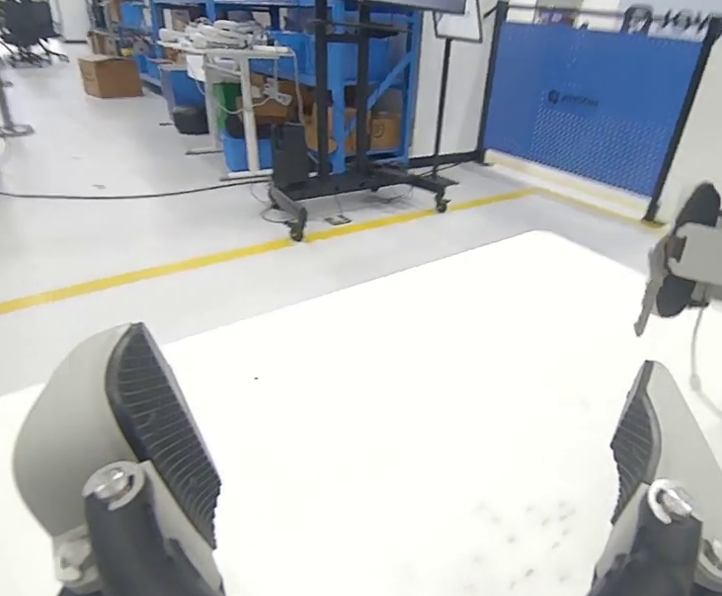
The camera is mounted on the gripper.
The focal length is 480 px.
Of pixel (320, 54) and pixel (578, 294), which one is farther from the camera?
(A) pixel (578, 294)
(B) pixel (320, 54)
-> (B)
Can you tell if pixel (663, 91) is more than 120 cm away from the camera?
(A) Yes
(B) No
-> (A)
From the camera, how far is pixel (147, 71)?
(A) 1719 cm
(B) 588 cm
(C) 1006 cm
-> (B)
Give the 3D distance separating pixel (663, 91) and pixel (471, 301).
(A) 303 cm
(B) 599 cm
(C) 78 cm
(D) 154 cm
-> (A)
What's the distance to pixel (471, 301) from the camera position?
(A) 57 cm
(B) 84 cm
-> (A)
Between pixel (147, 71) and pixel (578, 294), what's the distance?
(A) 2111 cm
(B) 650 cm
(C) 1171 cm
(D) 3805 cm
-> (B)
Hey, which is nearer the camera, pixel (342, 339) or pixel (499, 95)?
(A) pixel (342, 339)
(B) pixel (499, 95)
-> (A)
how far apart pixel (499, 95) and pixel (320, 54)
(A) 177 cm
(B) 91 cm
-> (A)
